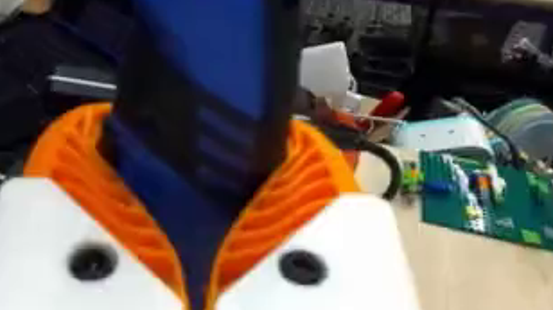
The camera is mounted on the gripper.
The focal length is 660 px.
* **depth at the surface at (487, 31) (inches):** 106.4
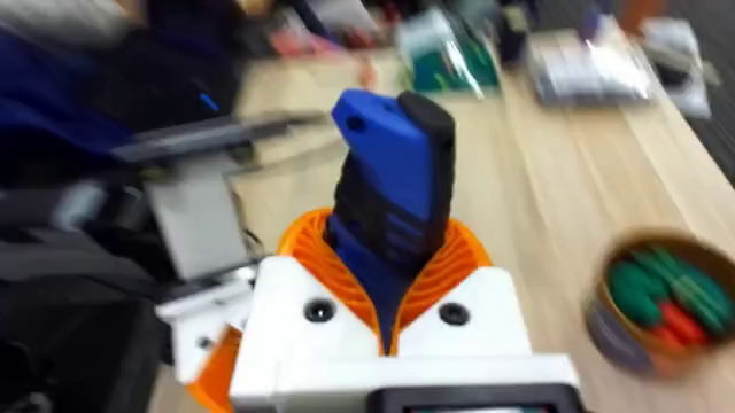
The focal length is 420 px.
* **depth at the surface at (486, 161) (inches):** 26.5
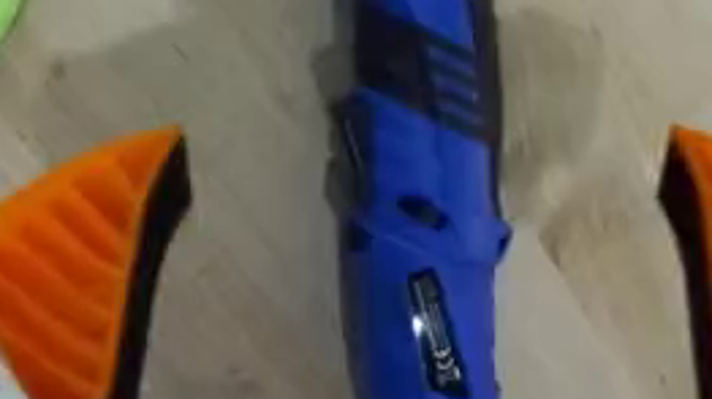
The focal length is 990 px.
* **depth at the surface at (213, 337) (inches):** 13.3
